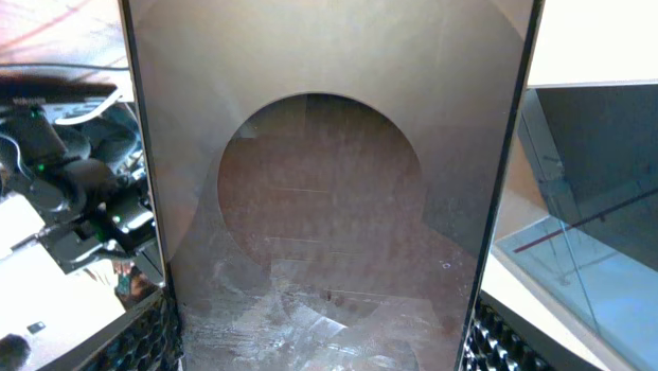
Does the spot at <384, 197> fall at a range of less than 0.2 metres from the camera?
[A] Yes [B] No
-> A
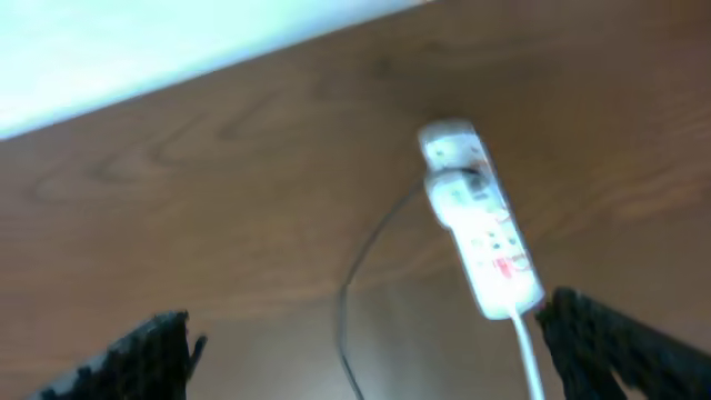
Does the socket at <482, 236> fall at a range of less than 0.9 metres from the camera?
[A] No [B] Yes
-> B
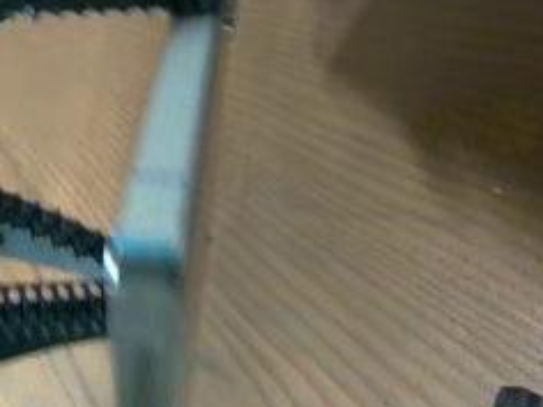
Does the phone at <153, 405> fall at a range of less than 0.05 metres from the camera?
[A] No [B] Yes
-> A
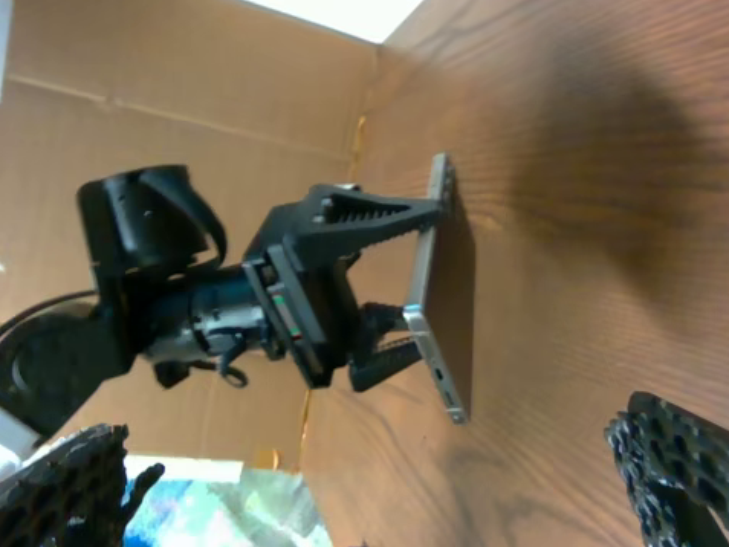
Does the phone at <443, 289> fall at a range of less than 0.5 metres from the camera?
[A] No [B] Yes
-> B
